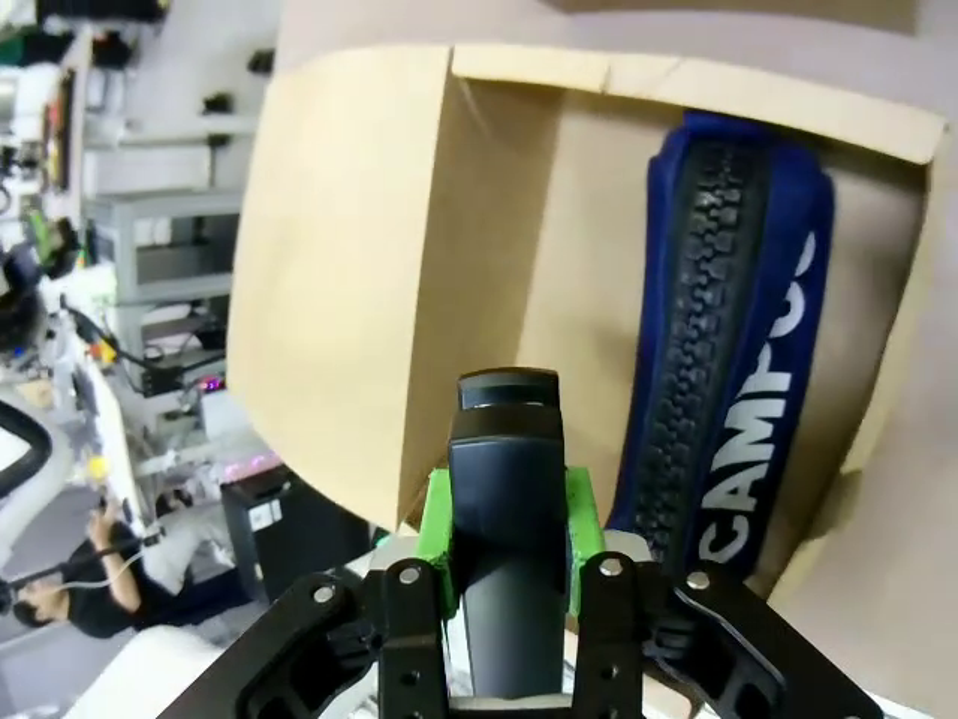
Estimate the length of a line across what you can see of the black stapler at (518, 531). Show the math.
True size ≈ 2.7 cm
Endpoints: (452, 534), (567, 530)
Size in pixels = sqrt((567 - 452)^2 + (534 - 530)^2) = 115 px
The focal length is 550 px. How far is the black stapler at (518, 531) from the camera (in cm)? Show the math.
Depth = focal length * true size / size in pixels = 550 * 2.7 / 115 = 12.9 cm
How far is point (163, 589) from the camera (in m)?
1.930
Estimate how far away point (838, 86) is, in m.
0.170
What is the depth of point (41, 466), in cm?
35.5
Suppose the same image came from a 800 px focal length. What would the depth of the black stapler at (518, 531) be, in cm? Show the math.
Depth = focal length * true size / size in pixels = 800 * 2.7 / 115 = 18.8 cm
